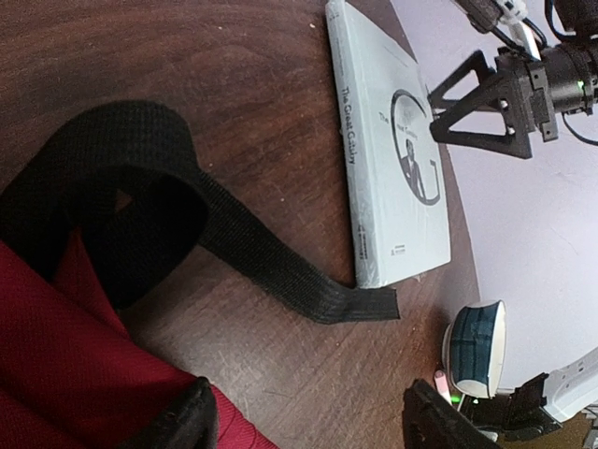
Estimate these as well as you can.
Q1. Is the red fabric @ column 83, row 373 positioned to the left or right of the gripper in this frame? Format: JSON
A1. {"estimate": "left"}

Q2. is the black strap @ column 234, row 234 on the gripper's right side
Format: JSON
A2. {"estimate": false}

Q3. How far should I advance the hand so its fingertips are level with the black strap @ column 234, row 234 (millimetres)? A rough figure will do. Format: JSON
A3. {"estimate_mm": 58}

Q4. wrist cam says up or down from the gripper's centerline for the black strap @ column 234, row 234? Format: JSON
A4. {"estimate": "up"}

